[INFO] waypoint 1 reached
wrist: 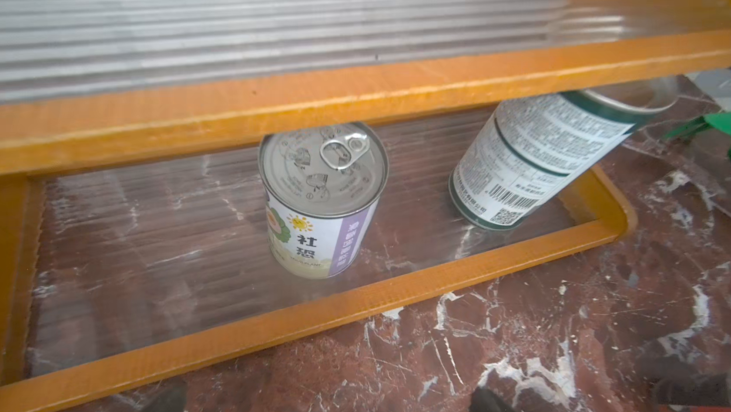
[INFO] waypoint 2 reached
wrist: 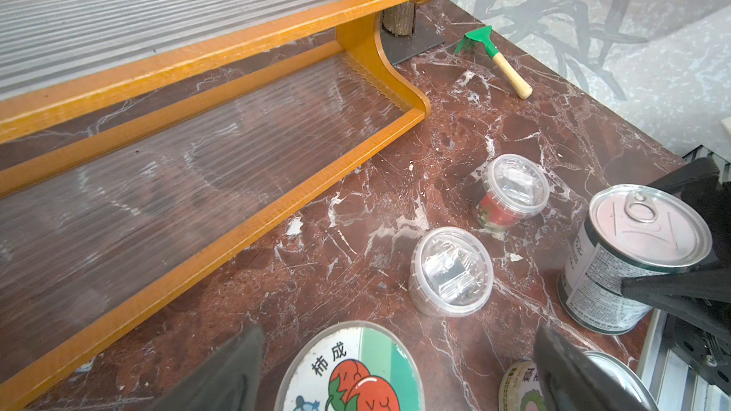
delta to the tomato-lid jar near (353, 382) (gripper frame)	Left by 1 in / down by 3 in / forward by 1 in.
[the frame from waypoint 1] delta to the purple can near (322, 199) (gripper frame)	Left by 0 in / up by 1 in / forward by 3 in.
